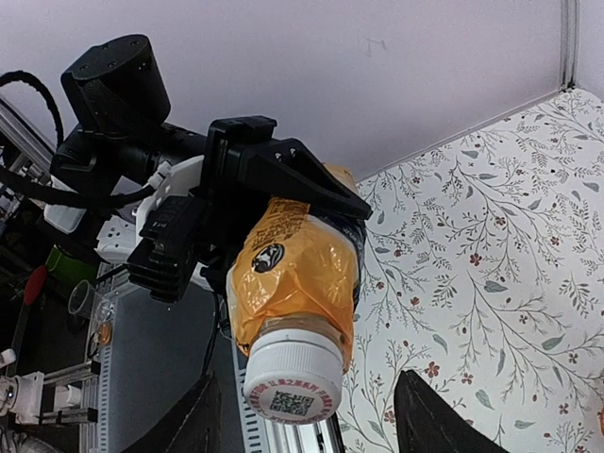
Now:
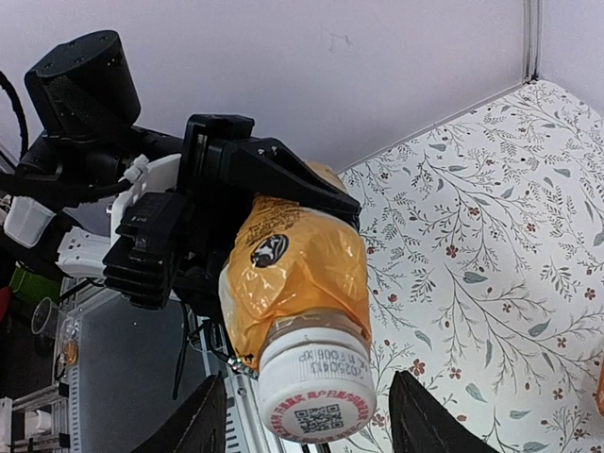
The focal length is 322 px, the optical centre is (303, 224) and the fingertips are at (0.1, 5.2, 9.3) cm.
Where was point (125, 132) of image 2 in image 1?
[155, 131]
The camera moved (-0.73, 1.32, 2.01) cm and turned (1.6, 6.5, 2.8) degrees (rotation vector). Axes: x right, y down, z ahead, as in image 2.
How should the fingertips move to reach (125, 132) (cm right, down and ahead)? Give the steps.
Same point in image 1: (155, 131)
Lens distortion: too large to triangulate
Estimated depth: about 18.2 cm
Right of the camera: about -11.6 cm
Down from the camera: about -6.0 cm
From the fingertips = (right, down, depth) - fingertips = (-11.6, -6.0, 18.2) - (0.1, 5.2, 9.3) = (-11.7, -11.2, 8.9) cm
Between the fingers? no
